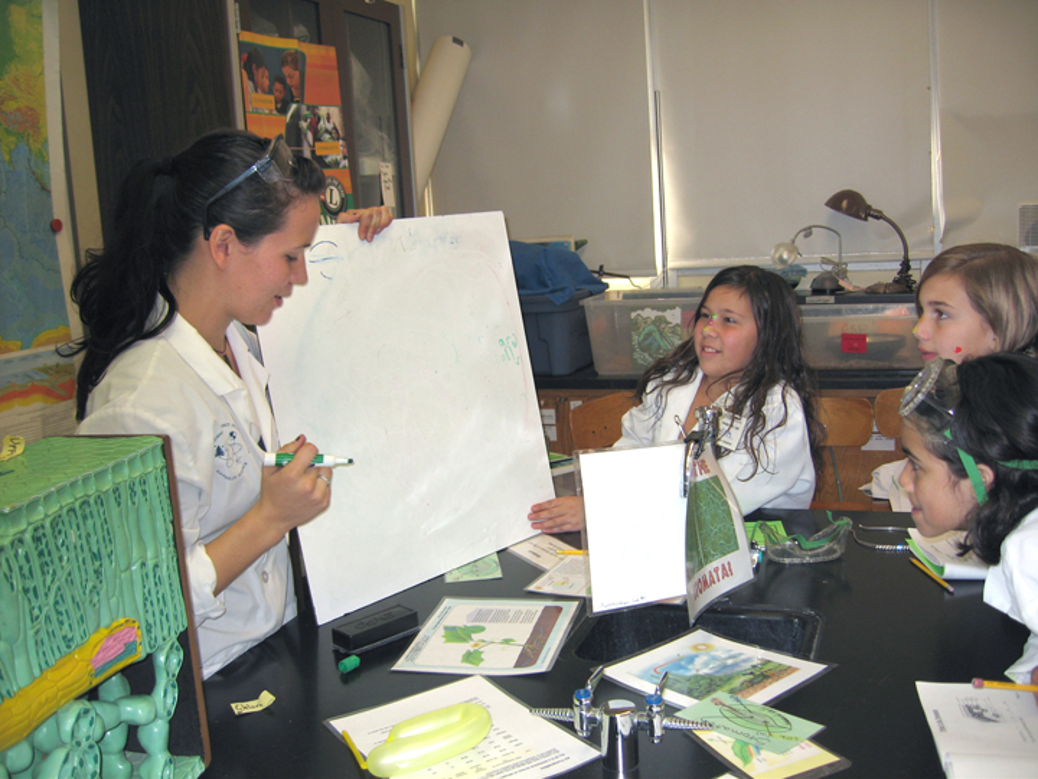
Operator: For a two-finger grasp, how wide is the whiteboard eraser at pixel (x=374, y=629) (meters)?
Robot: about 0.043 meters
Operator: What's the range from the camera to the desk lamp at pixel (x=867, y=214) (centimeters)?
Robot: about 315.0 centimeters
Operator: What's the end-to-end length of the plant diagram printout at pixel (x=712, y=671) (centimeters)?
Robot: about 28.8 centimeters
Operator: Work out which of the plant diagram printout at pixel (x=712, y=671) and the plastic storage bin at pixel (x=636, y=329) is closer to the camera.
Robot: the plant diagram printout
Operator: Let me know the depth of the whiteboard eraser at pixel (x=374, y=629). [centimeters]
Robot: about 158.7 centimeters
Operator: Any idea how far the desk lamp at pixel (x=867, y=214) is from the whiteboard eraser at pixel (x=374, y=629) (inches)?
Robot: about 83.0 inches
